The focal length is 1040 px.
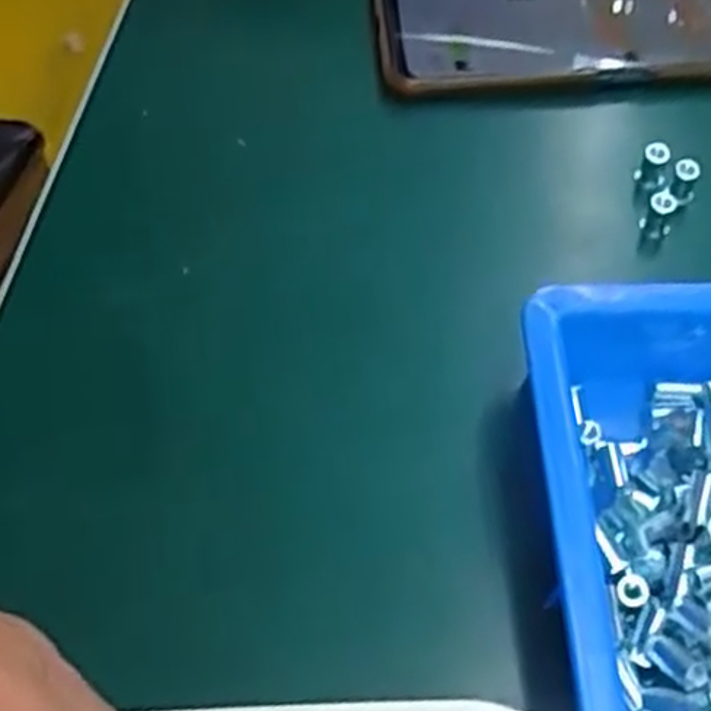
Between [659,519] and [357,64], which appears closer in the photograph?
[659,519]

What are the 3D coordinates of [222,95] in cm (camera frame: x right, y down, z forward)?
(-5.7, -11.1, 44.4)

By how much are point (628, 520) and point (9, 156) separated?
2.136 feet

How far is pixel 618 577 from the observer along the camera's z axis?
0.309 metres

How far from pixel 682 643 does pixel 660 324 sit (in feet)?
0.334

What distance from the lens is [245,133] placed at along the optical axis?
44.1 cm

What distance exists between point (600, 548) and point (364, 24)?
0.250 metres

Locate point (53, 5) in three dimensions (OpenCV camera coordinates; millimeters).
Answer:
(-476, -554, 1661)

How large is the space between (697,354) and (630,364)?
0.023 metres

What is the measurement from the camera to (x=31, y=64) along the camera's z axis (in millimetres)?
1676

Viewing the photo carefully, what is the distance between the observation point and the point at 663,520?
12.61 inches

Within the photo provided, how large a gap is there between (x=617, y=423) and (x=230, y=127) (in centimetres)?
20.8

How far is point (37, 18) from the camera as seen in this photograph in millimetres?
1659

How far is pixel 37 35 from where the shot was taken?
65.42 inches

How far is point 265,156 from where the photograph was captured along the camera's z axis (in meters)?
0.442

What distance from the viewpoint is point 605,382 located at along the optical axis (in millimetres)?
351

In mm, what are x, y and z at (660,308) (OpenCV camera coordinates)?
(100, -15, 332)

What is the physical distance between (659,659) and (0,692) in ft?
0.600

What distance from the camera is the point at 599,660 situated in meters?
0.301
